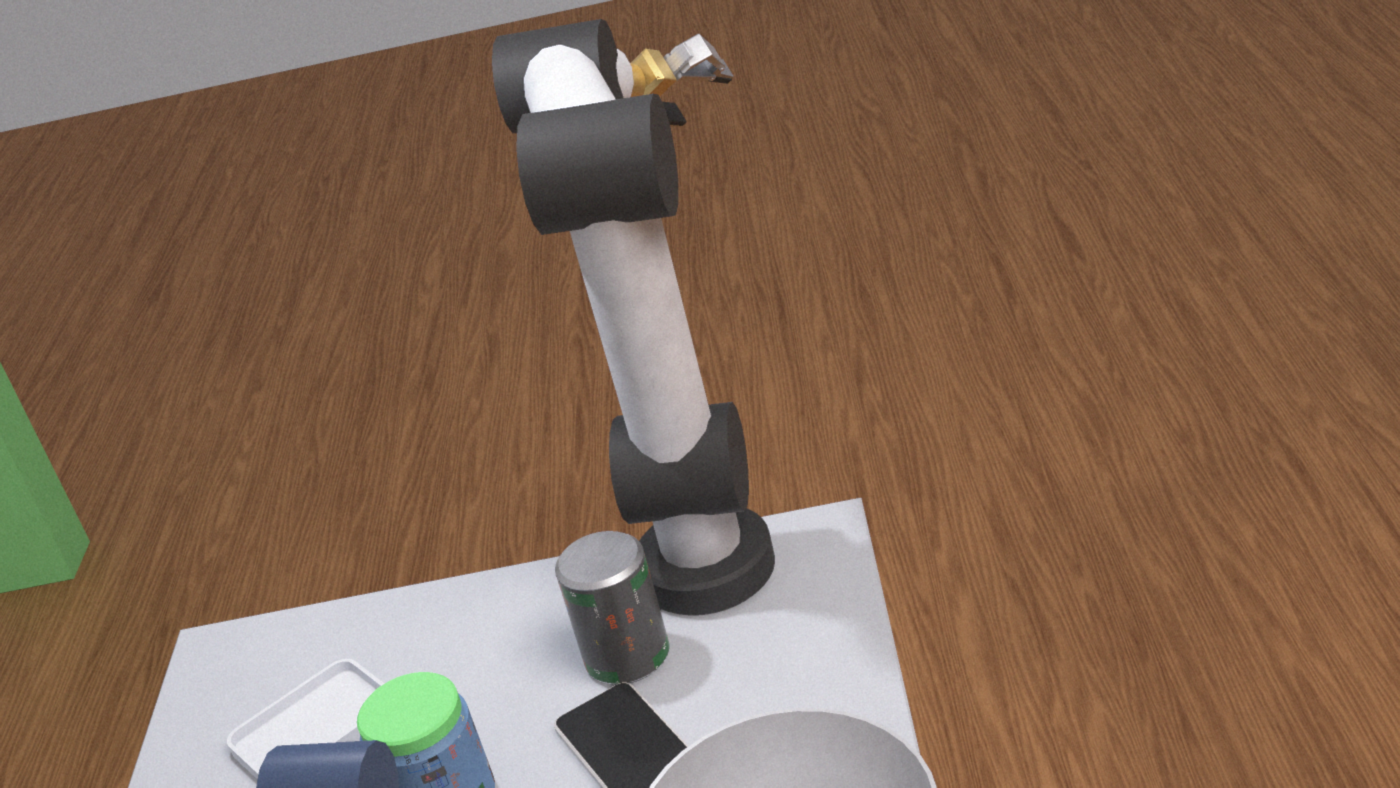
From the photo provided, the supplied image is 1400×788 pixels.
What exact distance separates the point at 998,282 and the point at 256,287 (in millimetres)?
1862

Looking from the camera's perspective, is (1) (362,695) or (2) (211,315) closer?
(1) (362,695)

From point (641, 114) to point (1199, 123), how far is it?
2.943 metres

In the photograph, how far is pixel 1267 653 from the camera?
7.909 feet

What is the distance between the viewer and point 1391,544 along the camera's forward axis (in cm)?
255.0

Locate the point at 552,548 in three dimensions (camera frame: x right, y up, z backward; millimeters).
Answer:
(-264, -276, -2979)

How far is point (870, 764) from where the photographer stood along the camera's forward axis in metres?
1.152

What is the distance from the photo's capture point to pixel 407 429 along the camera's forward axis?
134.97 inches

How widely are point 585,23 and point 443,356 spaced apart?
2.177 metres

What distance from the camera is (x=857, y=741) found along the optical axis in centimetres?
114.6

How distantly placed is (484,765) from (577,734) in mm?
84

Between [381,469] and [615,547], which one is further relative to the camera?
[381,469]

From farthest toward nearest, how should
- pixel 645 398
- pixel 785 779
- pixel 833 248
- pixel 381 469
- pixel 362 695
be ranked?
pixel 833 248, pixel 381 469, pixel 362 695, pixel 645 398, pixel 785 779

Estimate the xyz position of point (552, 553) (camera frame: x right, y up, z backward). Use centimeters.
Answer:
(-26.2, -28.4, -296.6)

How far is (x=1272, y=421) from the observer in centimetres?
286.7

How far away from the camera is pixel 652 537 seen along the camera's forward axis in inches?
58.61

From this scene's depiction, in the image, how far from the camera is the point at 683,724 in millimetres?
1330
